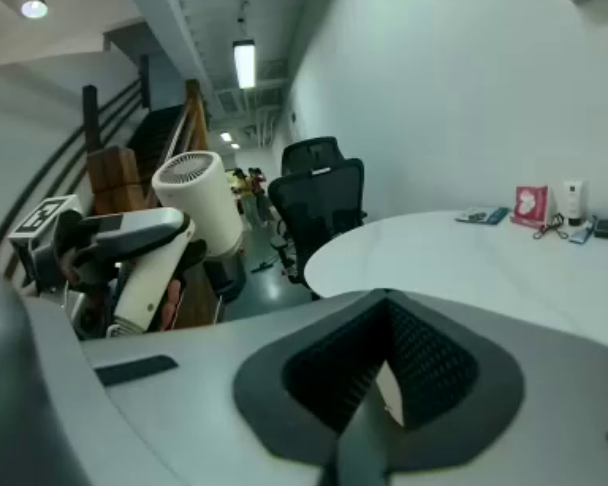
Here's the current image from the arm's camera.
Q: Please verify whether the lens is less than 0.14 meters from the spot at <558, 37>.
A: No
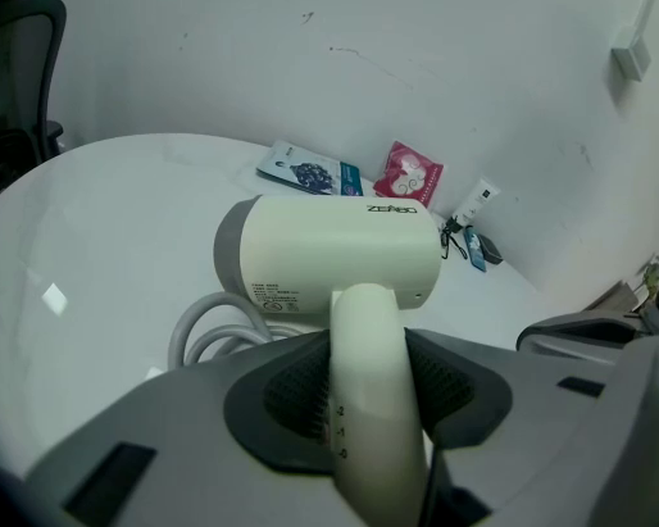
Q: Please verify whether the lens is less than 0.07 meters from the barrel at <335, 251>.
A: No
